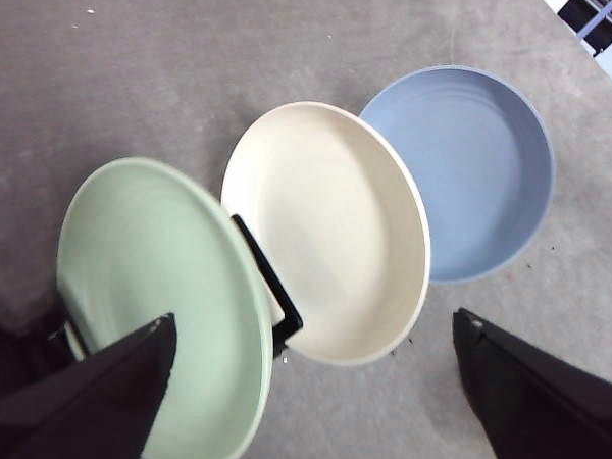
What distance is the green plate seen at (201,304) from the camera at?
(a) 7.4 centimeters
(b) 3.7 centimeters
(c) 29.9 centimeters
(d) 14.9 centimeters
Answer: (c)
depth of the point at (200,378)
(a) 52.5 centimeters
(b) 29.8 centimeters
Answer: (b)
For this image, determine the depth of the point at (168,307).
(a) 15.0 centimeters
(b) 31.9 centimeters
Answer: (b)
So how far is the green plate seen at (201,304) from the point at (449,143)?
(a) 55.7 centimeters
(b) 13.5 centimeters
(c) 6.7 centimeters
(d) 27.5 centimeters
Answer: (d)
